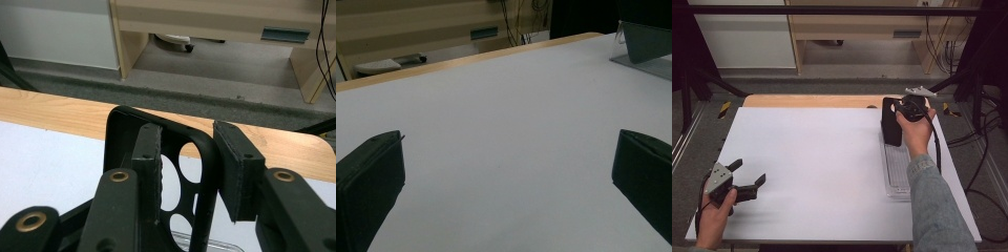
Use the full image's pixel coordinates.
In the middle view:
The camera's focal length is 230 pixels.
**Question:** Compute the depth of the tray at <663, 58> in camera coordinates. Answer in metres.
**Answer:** Depth: 0.394 metres.

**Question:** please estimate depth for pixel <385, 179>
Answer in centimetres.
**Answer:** It's 7.5 centimetres away.

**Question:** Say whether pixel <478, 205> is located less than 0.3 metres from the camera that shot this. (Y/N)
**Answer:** Y

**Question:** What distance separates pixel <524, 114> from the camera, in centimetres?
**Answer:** Its depth is about 29.7 centimetres.

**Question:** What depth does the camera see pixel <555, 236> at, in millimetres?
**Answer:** 166 millimetres, roughly.

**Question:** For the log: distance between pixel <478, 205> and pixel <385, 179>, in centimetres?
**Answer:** About 11.9 centimetres, straight-line.

